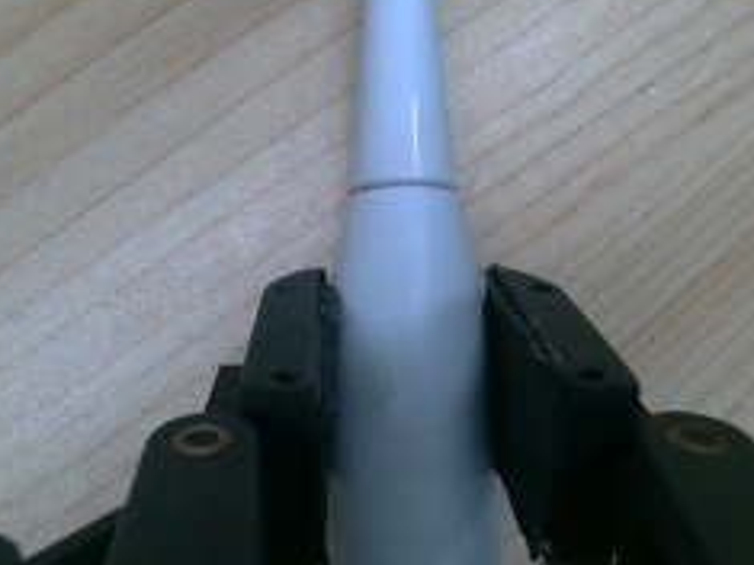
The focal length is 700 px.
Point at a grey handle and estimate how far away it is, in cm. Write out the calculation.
Pixel: (409, 370)
Endpoints: (338, 288), (479, 288)
Size in the image = 479 - 338 = 141 px
True size ≈ 1.8 cm
Distance from the camera = focal length * true size / size in the image = 700 * 1.8 / 141 = 8.9 cm
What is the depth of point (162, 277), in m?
0.112
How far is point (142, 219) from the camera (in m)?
0.112
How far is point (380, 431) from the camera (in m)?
0.083
